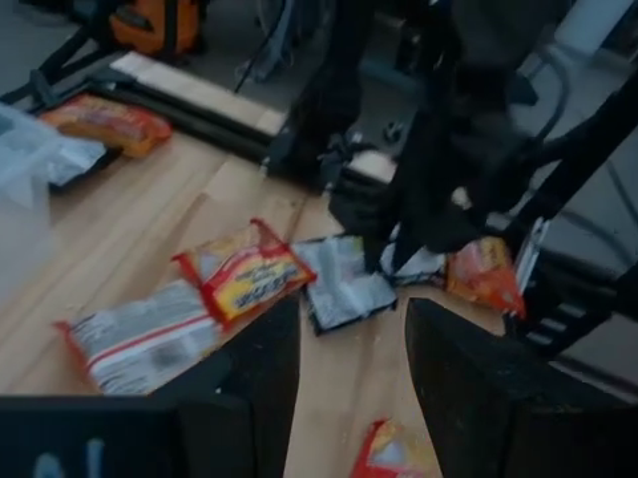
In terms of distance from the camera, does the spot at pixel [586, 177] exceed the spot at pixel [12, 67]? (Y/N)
N.
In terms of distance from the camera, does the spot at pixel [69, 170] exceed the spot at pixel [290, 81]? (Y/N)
N.
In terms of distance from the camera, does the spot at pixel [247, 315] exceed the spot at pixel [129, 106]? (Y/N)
N.
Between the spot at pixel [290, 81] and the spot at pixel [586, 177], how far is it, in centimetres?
Approx. 256.4 cm.
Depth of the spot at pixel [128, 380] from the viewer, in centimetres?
Approx. 37.2 cm.
